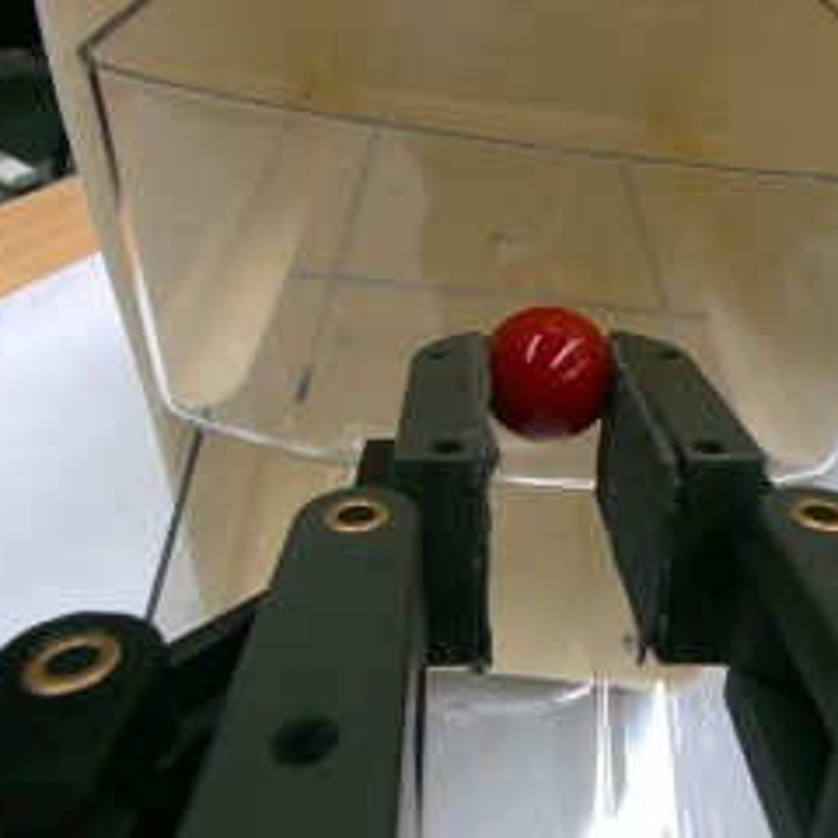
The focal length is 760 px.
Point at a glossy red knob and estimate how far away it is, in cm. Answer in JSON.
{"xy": [546, 347], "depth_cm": 10.5}
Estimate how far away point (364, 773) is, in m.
0.048
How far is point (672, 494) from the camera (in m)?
0.080
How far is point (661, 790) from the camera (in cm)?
19.7
